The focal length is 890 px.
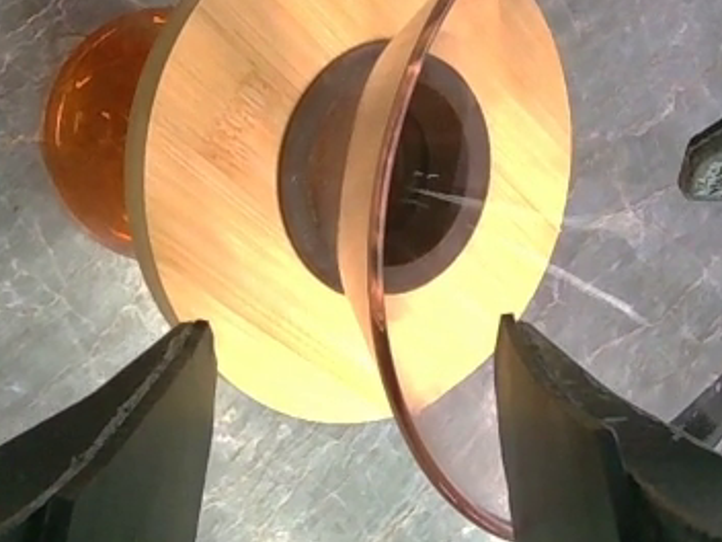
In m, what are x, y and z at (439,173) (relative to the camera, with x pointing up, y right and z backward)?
(0.024, 0.019, -0.214)

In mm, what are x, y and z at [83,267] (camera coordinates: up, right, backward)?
(1, -98, -313)

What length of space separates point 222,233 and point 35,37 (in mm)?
148

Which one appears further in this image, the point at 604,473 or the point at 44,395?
the point at 44,395

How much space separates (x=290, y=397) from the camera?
0.661ft

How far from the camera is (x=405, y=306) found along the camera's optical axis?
0.211m

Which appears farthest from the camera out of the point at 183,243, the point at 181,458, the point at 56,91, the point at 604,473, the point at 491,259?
the point at 56,91

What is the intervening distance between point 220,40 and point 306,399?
82 mm

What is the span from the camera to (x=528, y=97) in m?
0.215

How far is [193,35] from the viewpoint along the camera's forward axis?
0.563ft

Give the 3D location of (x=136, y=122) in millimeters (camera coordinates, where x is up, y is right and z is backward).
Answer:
(30, -45, -176)

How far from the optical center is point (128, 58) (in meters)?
0.305

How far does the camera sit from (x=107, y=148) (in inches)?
12.08

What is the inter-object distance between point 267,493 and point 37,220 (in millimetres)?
151

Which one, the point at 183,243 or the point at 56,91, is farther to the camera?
the point at 56,91

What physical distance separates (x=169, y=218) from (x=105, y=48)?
0.149 m

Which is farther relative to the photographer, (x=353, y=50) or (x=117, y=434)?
(x=353, y=50)

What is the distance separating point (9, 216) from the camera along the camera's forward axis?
29.5 cm

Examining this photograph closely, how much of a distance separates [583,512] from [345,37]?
12.8cm

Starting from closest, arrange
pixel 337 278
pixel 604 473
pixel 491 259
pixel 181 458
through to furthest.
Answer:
pixel 604 473, pixel 181 458, pixel 337 278, pixel 491 259

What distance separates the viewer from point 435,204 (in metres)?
0.215

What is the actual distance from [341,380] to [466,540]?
27.3 centimetres

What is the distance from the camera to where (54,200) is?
30.2 centimetres
